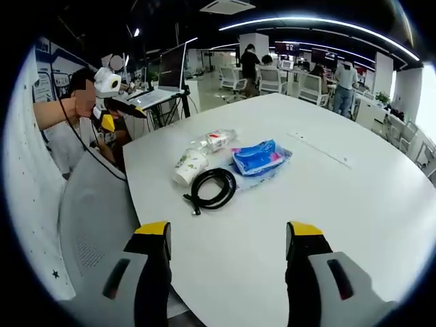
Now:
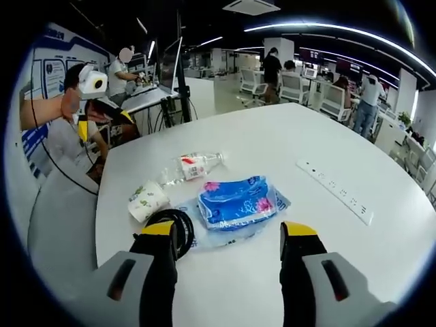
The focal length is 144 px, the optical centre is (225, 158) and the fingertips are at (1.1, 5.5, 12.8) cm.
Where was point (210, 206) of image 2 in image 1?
[242, 160]
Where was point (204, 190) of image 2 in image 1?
[233, 152]
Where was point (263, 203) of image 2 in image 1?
[274, 155]
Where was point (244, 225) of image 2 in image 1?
[266, 170]
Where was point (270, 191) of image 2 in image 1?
[277, 148]
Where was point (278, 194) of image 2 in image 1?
[283, 149]
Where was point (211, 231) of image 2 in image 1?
[246, 177]
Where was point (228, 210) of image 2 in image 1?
[253, 162]
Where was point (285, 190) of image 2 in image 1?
[285, 149]
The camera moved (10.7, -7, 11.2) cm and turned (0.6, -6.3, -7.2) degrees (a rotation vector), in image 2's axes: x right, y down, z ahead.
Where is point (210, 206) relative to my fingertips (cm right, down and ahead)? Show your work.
Same point in image 1: (242, 160)
Lens distortion: small
With the camera's turn undone = (242, 160) rotated by (-0.6, 6.3, 7.2) degrees = (258, 165)
Parallax in x = 258 − 210 = 48 px
Pixels from centre = 258 − 225 = 33 px
Depth = (focal length × move right − pixels from centre × move ahead) ÷ parallax = (144 × 10.7 − 33 × 11.2) ÷ 48 = (1540.8 − 369.6) ÷ 48 = 1171.2 ÷ 48 = 24.4 cm
Right of the camera ≈ -2.6 cm
Down from the camera ≈ 8.5 cm
Offset = (right, down, depth) − fingertips = (-2.6, 8.5, 24.4) − (1.1, 5.5, 12.8) = (-3.7, 3.0, 11.6) cm
Would the fingertips close on that exact spot? no
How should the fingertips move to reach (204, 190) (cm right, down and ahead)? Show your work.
Same point in image 1: (233, 152)
Lens distortion: small
With the camera's turn undone = (233, 152) rotated by (-0.6, 6.3, 7.2) degrees = (250, 156)
Parallax in x = 250 − 204 = 46 px
Pixels from centre = 250 − 225 = 25 px
Depth = (focal length × move right − pixels from centre × move ahead) ÷ parallax = (144 × 10.7 − 25 × 11.2) ÷ 46 = (1540.8 − 280) ÷ 46 = 1260.8 ÷ 46 = 27.4 cm
Right of the camera ≈ -4.2 cm
Down from the camera ≈ 6.2 cm
Offset = (right, down, depth) − fingertips = (-4.2, 6.2, 27.4) − (1.1, 5.5, 12.8) = (-5.3, 0.7, 14.6) cm
Would the fingertips close on that exact spot? no
